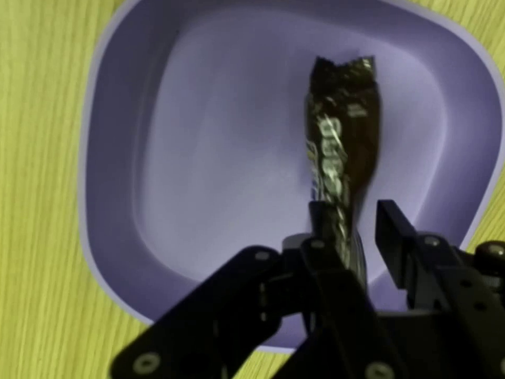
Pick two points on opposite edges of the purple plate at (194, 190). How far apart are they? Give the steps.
Physical size ~ 18.6 cm
Edges: (80, 161), (503, 161)
Size in the image = 503 - 80 = 423 px
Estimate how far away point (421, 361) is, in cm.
8.0
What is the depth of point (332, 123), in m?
0.166
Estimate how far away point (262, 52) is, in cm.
17.8
